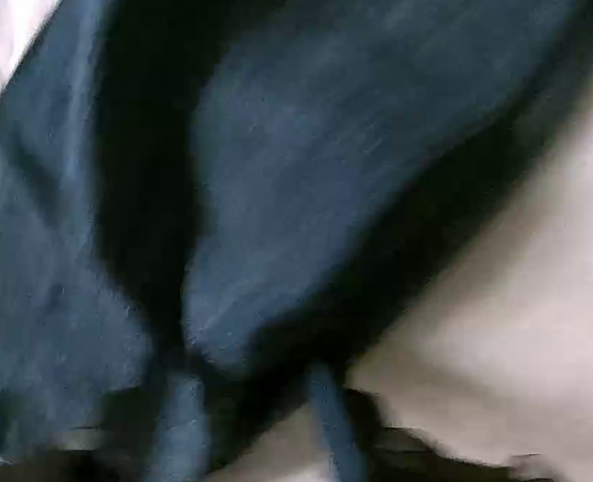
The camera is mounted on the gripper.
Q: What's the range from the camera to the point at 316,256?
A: 0.091 m
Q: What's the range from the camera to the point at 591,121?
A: 0.074 m
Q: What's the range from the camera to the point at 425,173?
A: 0.083 m
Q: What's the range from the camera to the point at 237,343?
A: 0.103 m
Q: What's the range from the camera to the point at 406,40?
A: 0.077 m
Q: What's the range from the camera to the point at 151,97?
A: 0.099 m
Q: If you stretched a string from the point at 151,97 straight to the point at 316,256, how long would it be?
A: 0.055 m
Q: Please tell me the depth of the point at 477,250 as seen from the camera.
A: 0.093 m
